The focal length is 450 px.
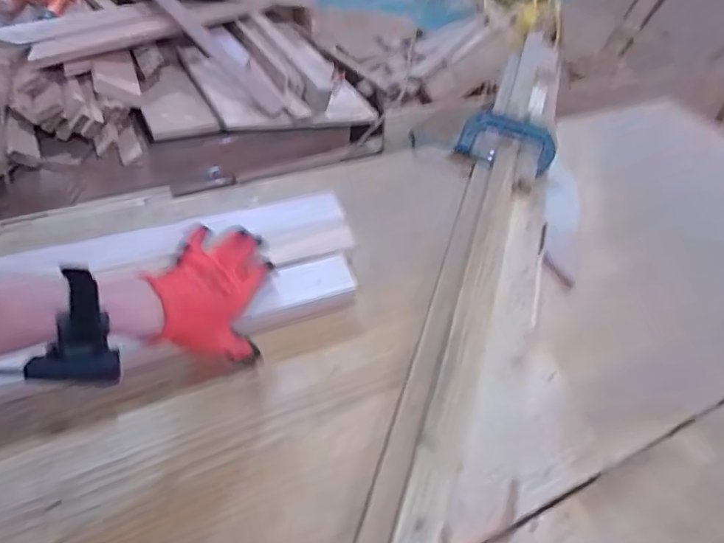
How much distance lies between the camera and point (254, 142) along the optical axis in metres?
1.14

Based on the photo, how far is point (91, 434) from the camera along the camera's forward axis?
47.0 cm

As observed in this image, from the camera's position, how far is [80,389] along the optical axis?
0.50 m

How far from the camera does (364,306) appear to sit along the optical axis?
1.961 ft

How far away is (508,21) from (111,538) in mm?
1992

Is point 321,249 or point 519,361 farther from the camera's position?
point 321,249

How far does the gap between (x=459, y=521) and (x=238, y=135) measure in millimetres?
982

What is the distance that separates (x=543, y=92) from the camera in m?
1.02

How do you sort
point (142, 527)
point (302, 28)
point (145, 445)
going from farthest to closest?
point (302, 28), point (145, 445), point (142, 527)

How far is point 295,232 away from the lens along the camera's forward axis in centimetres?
63.3

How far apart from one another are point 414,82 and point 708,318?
104.6 cm

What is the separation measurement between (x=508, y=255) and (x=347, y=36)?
126.8cm

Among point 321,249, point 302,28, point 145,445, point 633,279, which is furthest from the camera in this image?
point 302,28

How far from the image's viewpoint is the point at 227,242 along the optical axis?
20.92 inches

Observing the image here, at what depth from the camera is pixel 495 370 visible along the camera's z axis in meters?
0.54

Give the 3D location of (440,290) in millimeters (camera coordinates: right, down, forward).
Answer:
(105, 25, 600)

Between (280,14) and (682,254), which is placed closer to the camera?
(682,254)

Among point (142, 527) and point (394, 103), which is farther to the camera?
point (394, 103)

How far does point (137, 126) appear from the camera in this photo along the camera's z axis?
3.269 feet

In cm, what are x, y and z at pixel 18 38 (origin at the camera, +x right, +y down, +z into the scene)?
(-64.9, -44.0, 84.3)

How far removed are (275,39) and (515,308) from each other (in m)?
1.17

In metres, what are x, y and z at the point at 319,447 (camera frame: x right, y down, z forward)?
(-0.046, 0.190, 0.482)

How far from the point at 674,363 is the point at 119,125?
1121 mm
